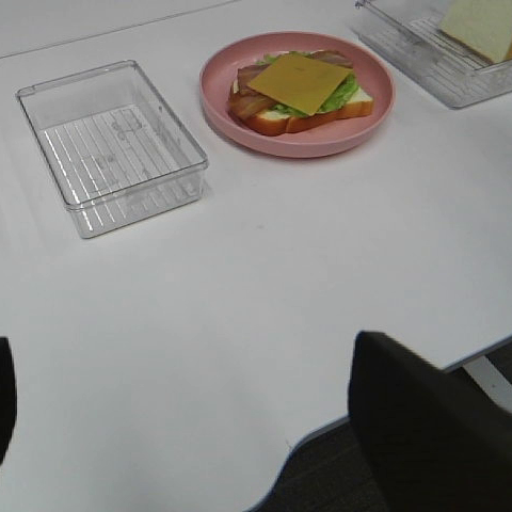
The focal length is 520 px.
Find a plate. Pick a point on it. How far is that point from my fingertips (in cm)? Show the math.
Where the fingertips would meet: pixel (180, 371), depth ≈ 12.1 cm
Plate: pixel (339, 136), depth ≈ 54.9 cm
Ahead = object depth - fingertip depth = 54.9 - 12.1 = 42.8 cm
Right of the fingertips ≈ 16.6 cm
Down from the fingertips ≈ -13.2 cm
Distance = sqrt(ahead^2 + right^2 + down^2) = sqrt(42.8^2 + 16.6^2 + (-13.2)^2) = 47.8 cm
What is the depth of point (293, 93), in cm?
55.2
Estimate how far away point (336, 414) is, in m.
0.366
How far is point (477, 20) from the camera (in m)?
0.631
